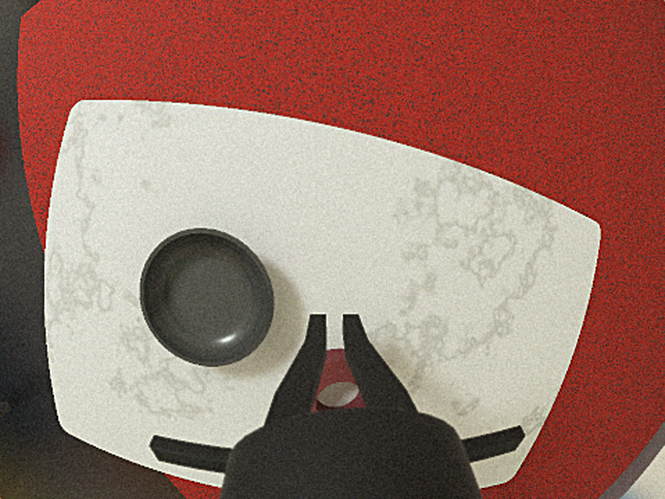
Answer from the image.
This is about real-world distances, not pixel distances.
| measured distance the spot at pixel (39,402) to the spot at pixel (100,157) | 59.5 inches |
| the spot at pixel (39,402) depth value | 30.7 inches |
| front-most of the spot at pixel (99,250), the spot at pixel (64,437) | The spot at pixel (99,250) |
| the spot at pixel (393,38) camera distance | 7.1 inches |
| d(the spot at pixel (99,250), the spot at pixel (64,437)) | 59.4 inches |
